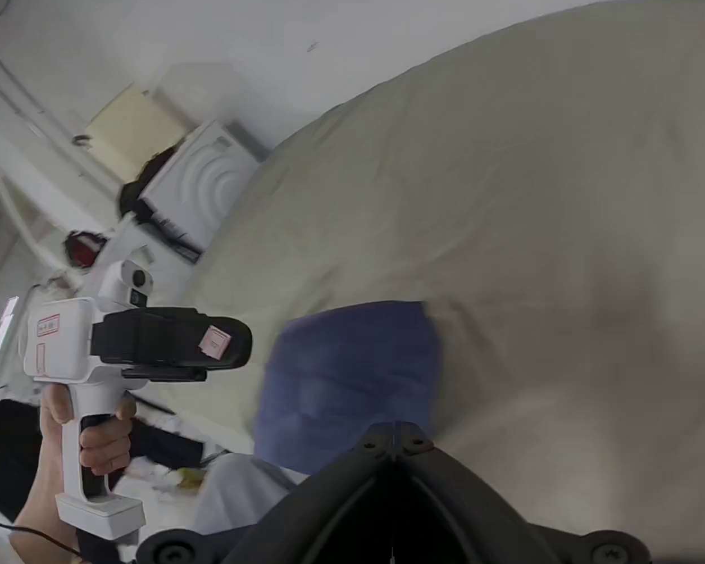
Pick the nearer of the surface at (x=537, y=146) and the surface at (x=523, y=339).
(A) the surface at (x=523, y=339)
(B) the surface at (x=537, y=146)
Answer: A
Where along the depth axis is the surface at (x=152, y=240), counting from the camera?
(A) 303.5 centimetres
(B) 110.5 centimetres
(C) 216.7 centimetres
(D) 154.8 centimetres
Answer: B
what is distance of the surface at (x=519, y=471) to the camera
(A) 30.7 centimetres
(B) 16.6 centimetres
Answer: B
distance from camera to the surface at (x=505, y=275)?
(A) 11.5 centimetres
(B) 7.6 centimetres
(C) 17.3 centimetres
(D) 26.1 centimetres
Answer: D
How far is the surface at (x=505, y=275) away from the surface at (x=313, y=46)?
(A) 124.5 centimetres
(B) 259.9 centimetres
(C) 59.6 centimetres
Answer: A
